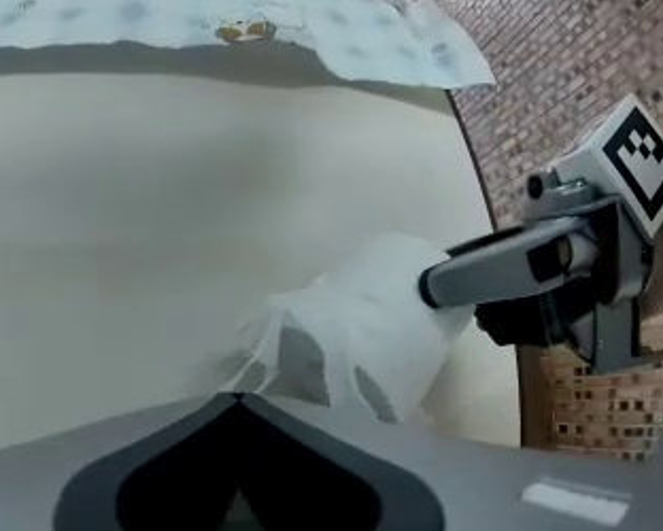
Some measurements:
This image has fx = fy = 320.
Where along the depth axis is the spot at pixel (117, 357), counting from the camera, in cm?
18.9

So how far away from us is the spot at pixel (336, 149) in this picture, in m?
0.323

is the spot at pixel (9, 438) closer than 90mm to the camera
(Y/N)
N

